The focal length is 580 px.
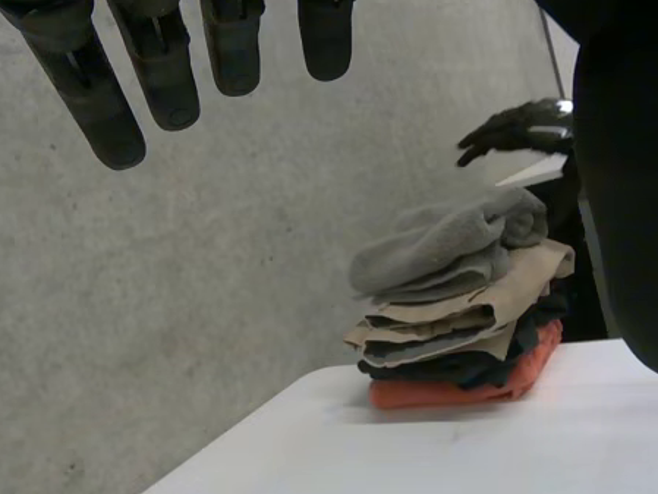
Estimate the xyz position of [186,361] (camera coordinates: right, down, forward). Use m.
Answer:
(-0.202, 0.163, 0.813)

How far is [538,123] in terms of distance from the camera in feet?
2.043

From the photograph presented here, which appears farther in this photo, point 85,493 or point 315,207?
point 315,207

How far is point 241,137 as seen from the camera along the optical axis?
38.82 inches

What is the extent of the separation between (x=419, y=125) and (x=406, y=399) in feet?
3.163

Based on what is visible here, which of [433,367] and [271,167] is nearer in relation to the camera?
[433,367]

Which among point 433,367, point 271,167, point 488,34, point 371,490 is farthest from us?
point 488,34

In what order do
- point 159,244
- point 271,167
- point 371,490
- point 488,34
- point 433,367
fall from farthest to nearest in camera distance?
point 488,34 > point 271,167 > point 159,244 > point 433,367 > point 371,490

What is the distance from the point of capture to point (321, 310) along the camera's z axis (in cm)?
106.2

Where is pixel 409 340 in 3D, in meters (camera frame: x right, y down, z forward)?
(0.091, 0.106, 0.644)

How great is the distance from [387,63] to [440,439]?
105.1 centimetres

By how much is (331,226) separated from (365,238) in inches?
4.38

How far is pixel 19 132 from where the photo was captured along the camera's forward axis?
700 millimetres

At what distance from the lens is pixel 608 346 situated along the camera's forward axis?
0.673 meters

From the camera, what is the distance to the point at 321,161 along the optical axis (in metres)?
1.146

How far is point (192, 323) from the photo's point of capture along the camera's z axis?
835 millimetres

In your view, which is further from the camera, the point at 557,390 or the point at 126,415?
the point at 126,415

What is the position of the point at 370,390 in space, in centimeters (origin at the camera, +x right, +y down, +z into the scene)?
(5.1, 18.0, 71.0)

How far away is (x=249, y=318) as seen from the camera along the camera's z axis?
3.027ft

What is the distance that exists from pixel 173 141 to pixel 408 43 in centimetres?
86.5

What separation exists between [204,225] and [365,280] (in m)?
0.337

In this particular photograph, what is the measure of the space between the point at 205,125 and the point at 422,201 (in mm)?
667

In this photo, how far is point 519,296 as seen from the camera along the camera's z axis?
57.1cm
